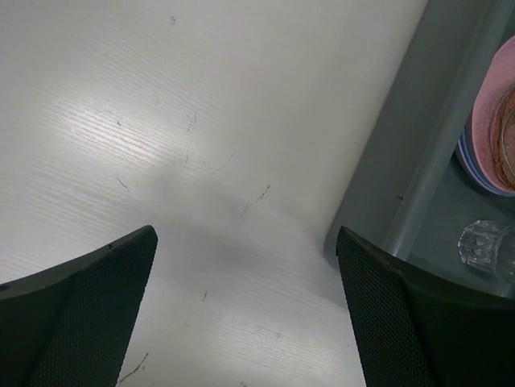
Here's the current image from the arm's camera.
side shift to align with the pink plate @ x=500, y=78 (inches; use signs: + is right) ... 11.8
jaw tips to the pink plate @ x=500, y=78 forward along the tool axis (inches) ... 10.7
